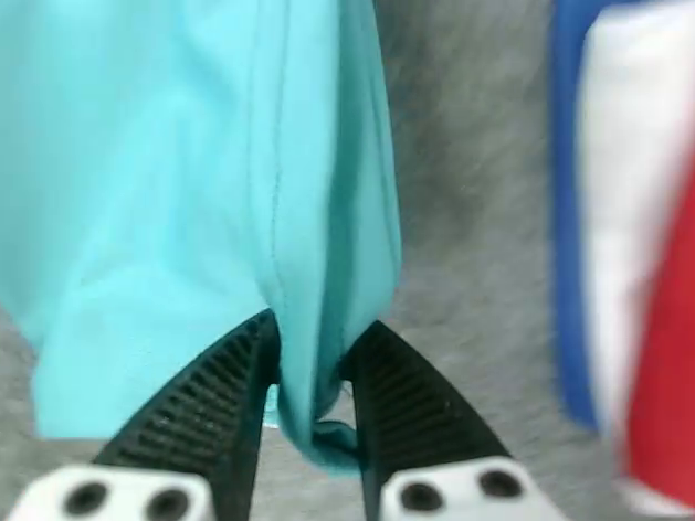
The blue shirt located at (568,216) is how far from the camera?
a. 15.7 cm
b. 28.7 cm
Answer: a
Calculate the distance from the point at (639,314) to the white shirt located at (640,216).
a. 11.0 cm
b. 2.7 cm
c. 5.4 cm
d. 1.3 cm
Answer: b
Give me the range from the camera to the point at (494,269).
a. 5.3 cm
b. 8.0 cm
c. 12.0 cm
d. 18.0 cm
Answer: d
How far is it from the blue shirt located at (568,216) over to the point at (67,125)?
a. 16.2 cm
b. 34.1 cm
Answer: a
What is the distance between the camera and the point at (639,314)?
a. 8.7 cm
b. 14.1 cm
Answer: b
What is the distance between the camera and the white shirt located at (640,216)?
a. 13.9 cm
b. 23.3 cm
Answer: a
